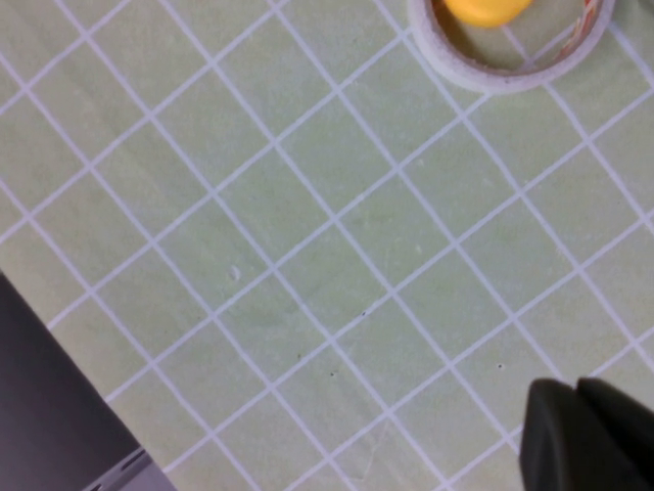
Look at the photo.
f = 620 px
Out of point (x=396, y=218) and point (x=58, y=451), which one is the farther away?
point (x=58, y=451)
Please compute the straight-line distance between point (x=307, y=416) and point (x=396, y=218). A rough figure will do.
11 centimeters
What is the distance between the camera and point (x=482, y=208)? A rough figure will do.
31 centimeters
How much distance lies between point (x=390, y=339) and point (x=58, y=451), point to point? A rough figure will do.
43 centimeters
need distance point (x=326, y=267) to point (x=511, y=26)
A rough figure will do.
15 centimeters
